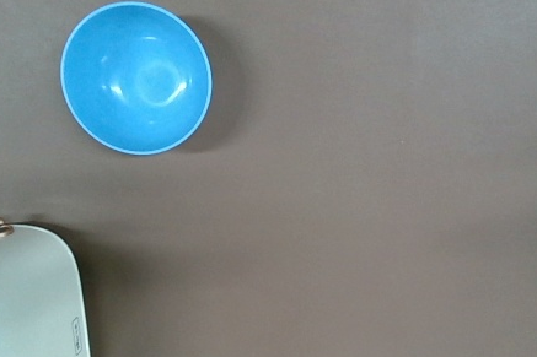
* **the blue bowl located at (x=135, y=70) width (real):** 5 in.
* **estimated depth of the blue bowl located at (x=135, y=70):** 18 in.
